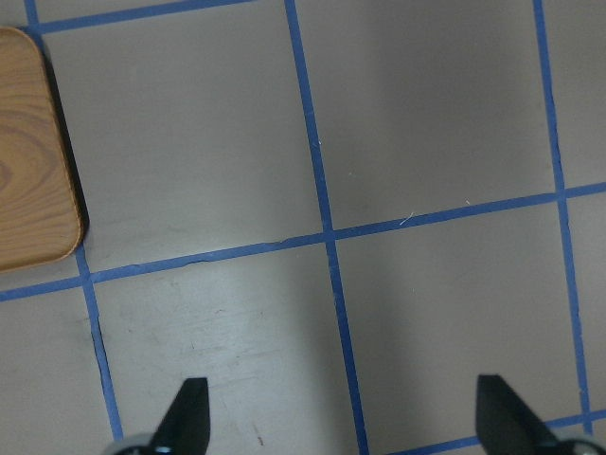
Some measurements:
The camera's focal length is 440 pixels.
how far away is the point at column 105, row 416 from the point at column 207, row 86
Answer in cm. approximately 34.3 centimeters
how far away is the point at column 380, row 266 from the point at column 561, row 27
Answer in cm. approximately 30.1 centimeters
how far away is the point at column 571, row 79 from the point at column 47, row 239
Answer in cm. approximately 54.1 centimeters
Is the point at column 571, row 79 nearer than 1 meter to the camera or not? yes
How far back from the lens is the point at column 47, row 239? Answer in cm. approximately 42.1 centimeters
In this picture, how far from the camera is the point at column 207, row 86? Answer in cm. approximately 42.3 centimeters
